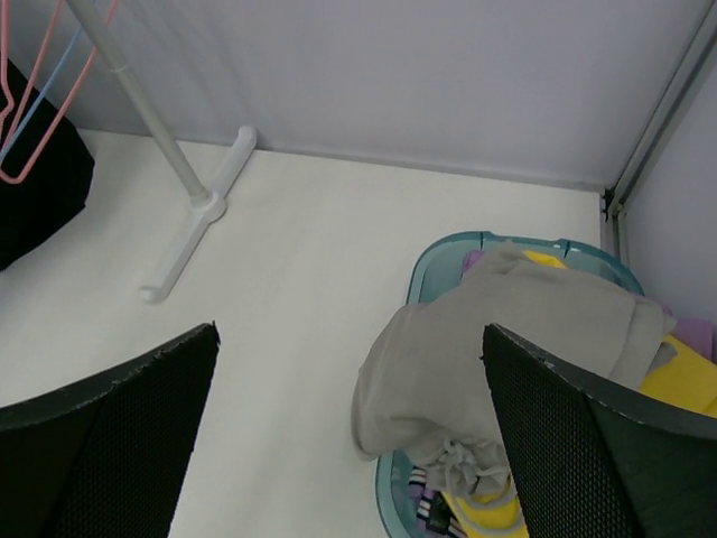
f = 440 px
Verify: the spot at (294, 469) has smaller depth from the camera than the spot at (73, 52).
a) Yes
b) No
a
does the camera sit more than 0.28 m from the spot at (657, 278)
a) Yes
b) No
a
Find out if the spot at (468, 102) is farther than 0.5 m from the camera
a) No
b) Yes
b
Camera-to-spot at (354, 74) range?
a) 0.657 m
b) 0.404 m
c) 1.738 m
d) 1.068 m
a
